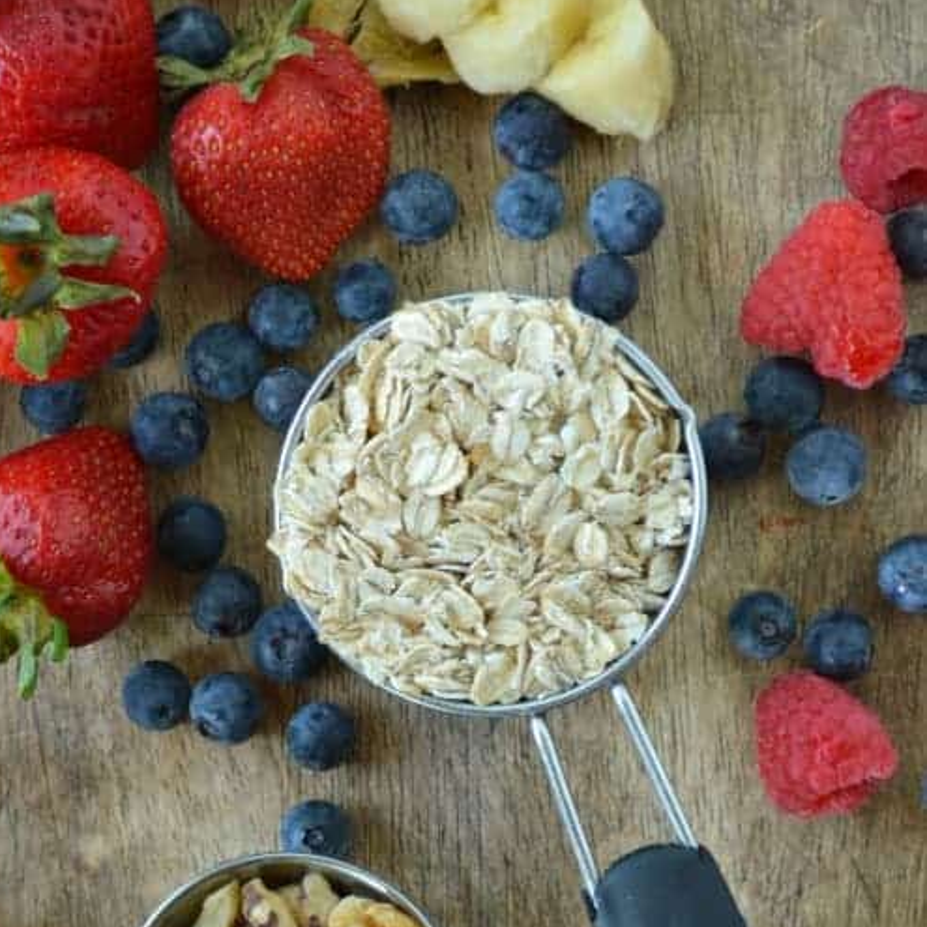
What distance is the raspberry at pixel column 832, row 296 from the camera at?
I'd estimate 20.3 inches.
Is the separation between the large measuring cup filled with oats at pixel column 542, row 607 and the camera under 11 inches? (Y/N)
N
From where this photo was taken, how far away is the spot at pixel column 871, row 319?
20.2 inches.
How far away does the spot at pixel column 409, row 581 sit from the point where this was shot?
About 20.1 inches from the camera.
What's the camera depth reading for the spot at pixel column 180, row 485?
I'd estimate 21.7 inches.
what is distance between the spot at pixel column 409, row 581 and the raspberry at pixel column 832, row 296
That's roughly 3.7 inches.
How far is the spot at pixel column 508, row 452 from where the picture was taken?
Its depth is about 20.0 inches.
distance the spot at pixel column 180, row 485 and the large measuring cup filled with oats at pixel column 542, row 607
Best guess: 3.3 inches.
